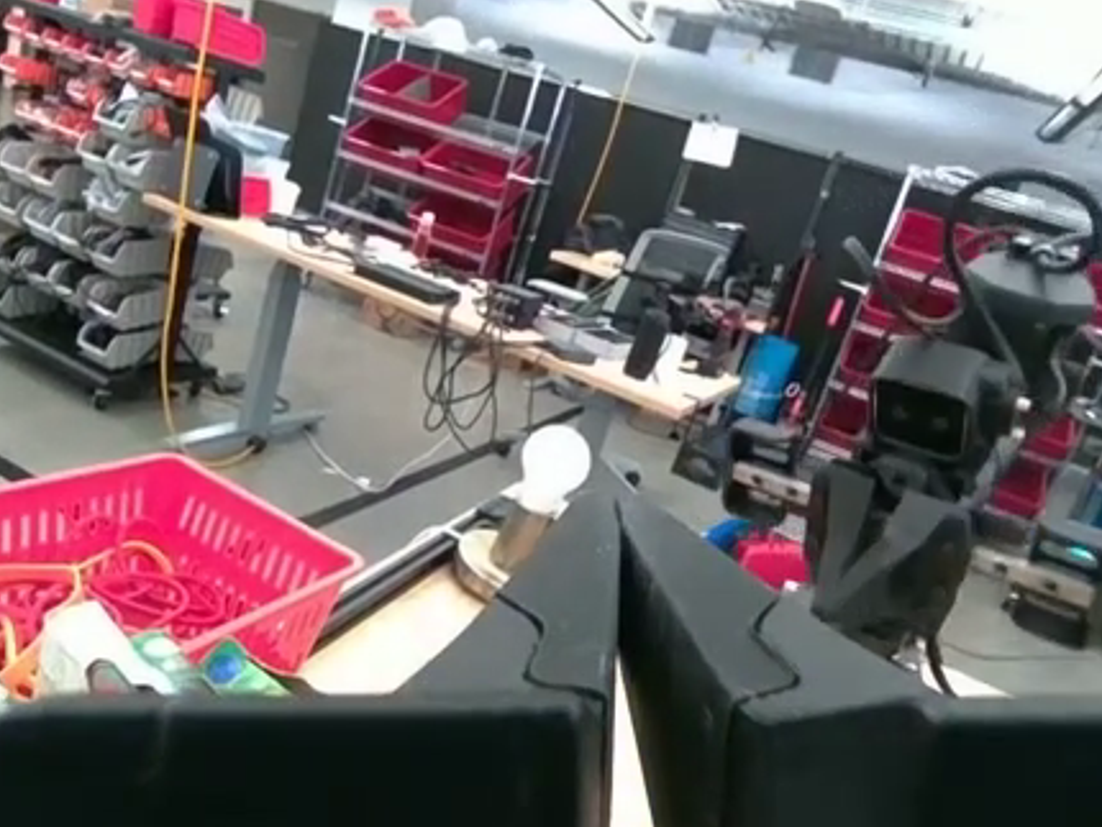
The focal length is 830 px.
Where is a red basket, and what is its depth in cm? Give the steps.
Position in the image: (416, 90)
Opposite edges: (364, 76), (465, 104)
Size in pixels = √((465 − 364)² + (104 − 76)²) = 105 px
True size ≈ 68.0 cm
Depth = focal length × true size / size in pixels = 830 × 68.0 / 105 = 537.5 cm
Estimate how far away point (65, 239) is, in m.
2.77
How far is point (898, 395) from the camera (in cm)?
39.5
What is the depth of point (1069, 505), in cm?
352.1
